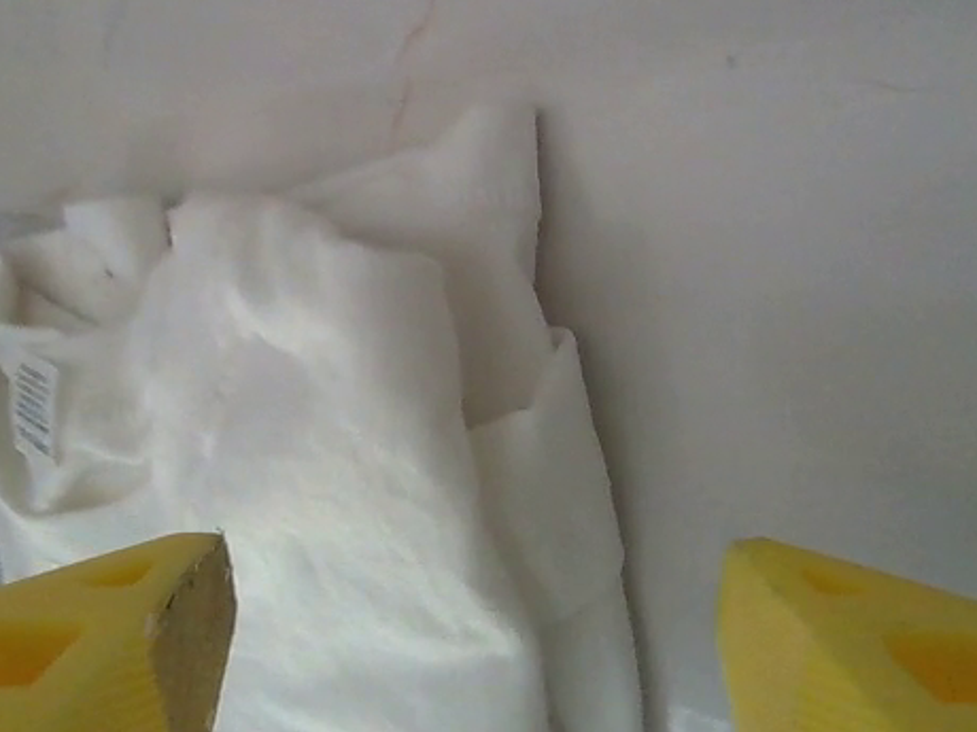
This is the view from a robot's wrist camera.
Q: Pushing the printed tag located at [35, 382] from its left side in the image, would it travel toward the edge or the middle of the photo?
A) the middle B) the edge
A: A
Q: Which edge of the photo, left or right, is the white cloth located at [258, 389] nearer to?
A) right B) left
A: B
Q: From the middle of the image, which direction, right or left, should a sideways sweep go so that it reaches the border having never met the white cloth located at [258, 389]?
A) right B) left
A: A
